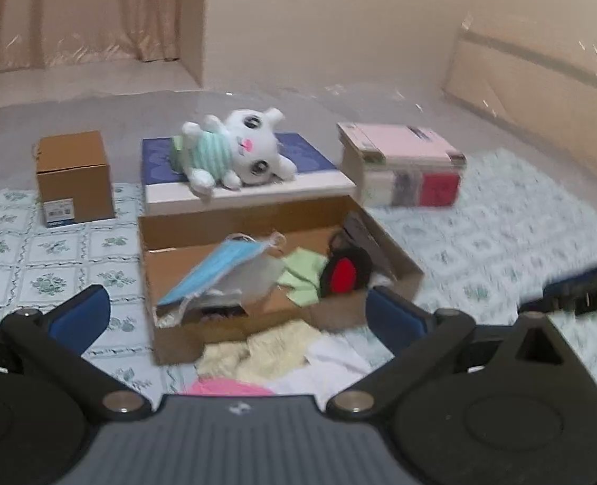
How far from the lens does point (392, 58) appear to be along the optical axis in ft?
5.21

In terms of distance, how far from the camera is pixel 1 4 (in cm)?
128.2

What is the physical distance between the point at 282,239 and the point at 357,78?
121.0 cm

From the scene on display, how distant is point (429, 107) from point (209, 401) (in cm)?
162.0

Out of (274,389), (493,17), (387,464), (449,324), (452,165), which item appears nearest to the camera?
(387,464)

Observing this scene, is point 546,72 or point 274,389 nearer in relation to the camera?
point 274,389

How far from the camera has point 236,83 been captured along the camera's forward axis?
138.4 cm

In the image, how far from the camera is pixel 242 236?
1.958 feet

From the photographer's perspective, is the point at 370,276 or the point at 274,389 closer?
the point at 274,389

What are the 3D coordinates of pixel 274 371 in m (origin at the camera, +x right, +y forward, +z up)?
(-0.020, 0.369, -0.126)

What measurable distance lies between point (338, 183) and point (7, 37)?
1.93 metres

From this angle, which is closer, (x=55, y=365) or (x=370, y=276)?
(x=55, y=365)

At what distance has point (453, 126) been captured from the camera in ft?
4.26

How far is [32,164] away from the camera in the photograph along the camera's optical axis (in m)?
0.70

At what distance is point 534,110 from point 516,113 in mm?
101

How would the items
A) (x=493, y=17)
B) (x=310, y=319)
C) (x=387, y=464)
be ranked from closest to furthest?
(x=387, y=464)
(x=310, y=319)
(x=493, y=17)

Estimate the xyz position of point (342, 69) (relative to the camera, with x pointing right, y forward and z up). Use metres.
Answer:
(0.199, 1.522, 0.710)

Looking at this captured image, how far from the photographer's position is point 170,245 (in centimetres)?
55.6

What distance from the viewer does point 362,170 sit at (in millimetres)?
712

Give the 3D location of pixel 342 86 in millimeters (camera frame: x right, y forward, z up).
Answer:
(197, 1554, 643)

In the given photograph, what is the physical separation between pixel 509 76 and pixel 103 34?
2.00m

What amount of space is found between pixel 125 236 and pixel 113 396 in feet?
1.85

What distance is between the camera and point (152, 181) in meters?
0.61
